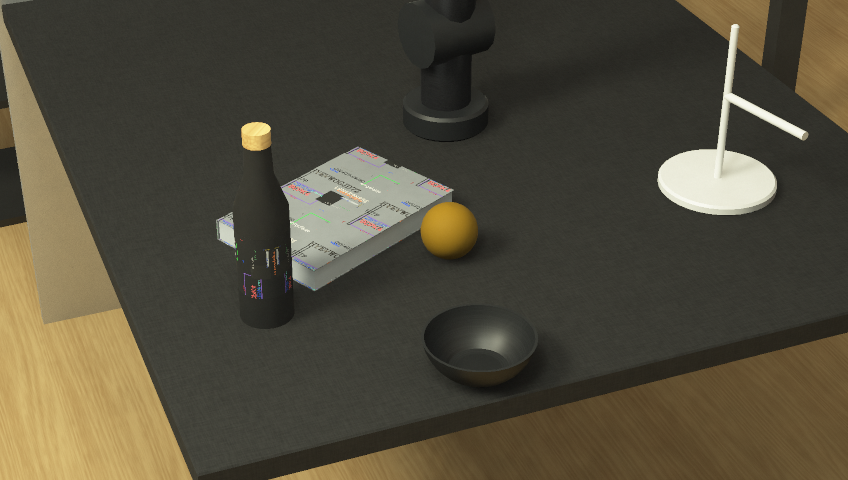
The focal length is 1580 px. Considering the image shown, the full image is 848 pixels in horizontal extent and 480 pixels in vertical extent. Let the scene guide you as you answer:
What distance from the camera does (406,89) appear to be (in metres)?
2.21

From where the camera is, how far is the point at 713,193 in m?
1.94

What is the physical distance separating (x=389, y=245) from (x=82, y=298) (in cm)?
106.7

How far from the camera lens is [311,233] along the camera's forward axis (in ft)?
6.02

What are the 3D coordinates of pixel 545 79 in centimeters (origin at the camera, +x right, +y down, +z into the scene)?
(17.2, -22.7, 223.3)

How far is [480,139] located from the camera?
2.08 m

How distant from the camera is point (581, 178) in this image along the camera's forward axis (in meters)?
2.00

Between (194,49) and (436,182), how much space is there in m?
0.56

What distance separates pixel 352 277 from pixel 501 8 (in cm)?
77.2

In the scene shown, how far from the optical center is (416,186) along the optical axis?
6.318 feet

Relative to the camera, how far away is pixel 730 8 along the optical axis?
3.90m

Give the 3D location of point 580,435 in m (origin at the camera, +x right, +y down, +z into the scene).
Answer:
(0.249, 0.311, 2.513)

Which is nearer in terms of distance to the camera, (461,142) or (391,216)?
(391,216)

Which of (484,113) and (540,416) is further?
(540,416)

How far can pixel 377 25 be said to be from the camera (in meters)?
2.38

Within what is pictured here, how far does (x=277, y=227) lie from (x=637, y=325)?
40.8cm

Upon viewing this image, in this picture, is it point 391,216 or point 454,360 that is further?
point 391,216
